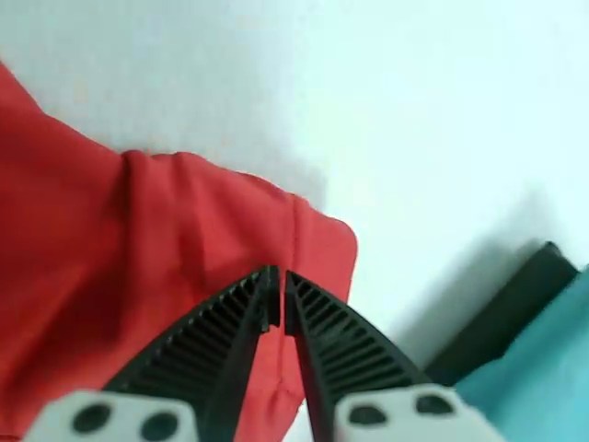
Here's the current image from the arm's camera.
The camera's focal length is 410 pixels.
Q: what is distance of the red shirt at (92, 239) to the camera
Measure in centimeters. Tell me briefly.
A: From where the picture was taken, the red shirt at (92, 239) is about 13.4 cm away.
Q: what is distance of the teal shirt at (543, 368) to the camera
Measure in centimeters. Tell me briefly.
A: From where the picture was taken, the teal shirt at (543, 368) is about 14.5 cm away.
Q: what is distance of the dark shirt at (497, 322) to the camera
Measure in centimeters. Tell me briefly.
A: From where the picture was taken, the dark shirt at (497, 322) is about 17.4 cm away.
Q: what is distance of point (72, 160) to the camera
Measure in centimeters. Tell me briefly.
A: From where the picture was taken, point (72, 160) is about 12.9 cm away.
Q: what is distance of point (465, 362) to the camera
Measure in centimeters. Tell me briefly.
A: From where the picture was taken, point (465, 362) is about 17.3 cm away.
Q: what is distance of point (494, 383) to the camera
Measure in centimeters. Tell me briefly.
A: From where the picture was taken, point (494, 383) is about 15.0 cm away.
